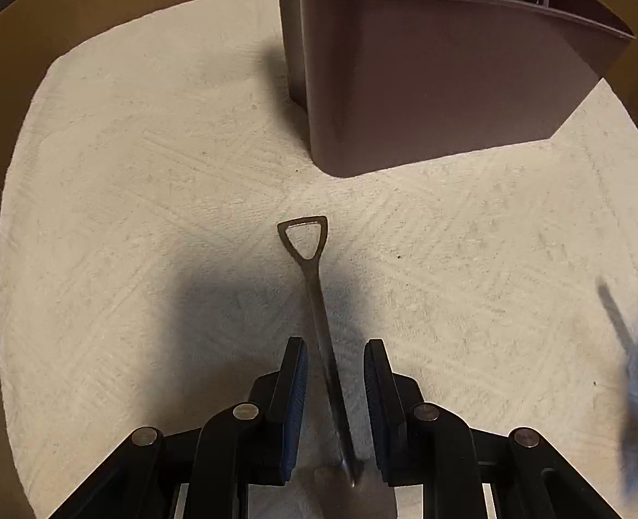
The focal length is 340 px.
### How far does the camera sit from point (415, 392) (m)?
about 0.088 m

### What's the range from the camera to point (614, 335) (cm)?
about 13.9 cm

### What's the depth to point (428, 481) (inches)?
about 2.3 in

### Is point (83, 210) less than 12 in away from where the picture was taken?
yes

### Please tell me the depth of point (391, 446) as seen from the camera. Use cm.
about 7.0 cm

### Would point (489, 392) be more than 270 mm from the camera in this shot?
no

